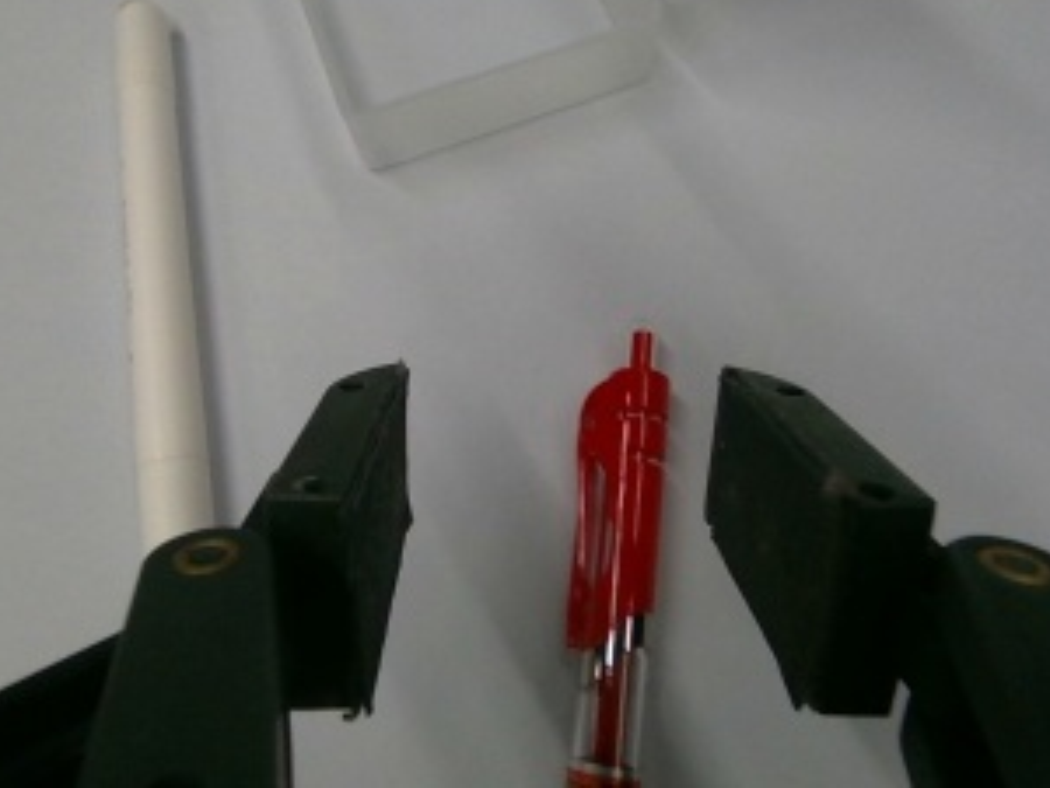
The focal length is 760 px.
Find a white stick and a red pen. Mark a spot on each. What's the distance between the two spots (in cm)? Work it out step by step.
White stick: pixel (173, 481), depth ≈ 13.9 cm
Red pen: pixel (624, 418), depth ≈ 13.8 cm
Difference across the image ≈ 8.3 cm
Depth difference = 13.9 - 13.8 = 0.1 cm
Total distance = sqrt(difference across the image^2 + depth difference^2) = sqrt(8.3^2 + 0.1^2) = 8.3 cm
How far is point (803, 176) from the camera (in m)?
0.164
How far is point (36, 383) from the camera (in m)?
0.160
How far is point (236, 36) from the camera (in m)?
0.190
